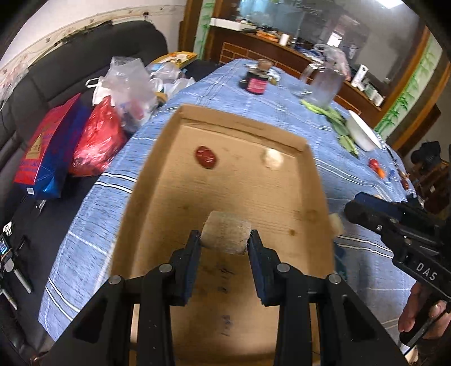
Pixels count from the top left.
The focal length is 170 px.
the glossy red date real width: 2.2 centimetres
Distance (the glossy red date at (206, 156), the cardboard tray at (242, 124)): 8.1 centimetres
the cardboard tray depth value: 23.5 centimetres
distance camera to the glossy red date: 19.9 centimetres
